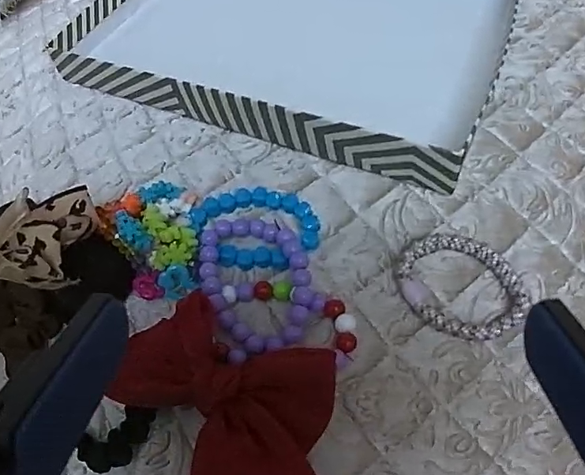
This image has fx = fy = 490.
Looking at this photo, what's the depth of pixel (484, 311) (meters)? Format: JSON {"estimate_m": 0.211}
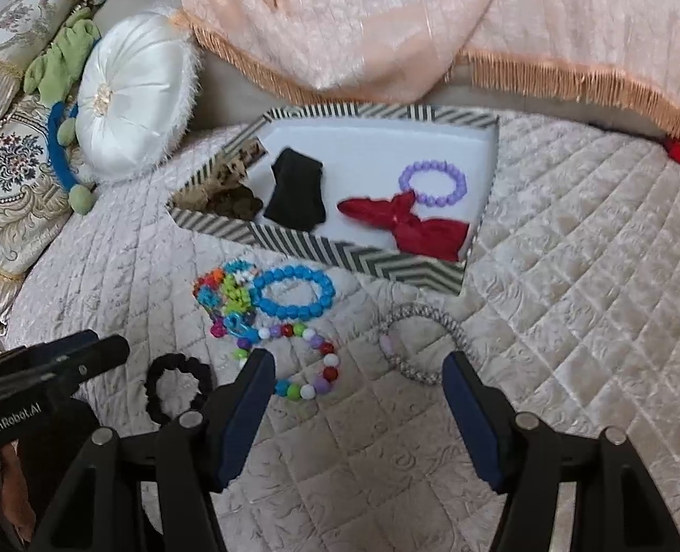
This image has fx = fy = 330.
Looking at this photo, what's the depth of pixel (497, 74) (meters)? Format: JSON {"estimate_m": 0.327}
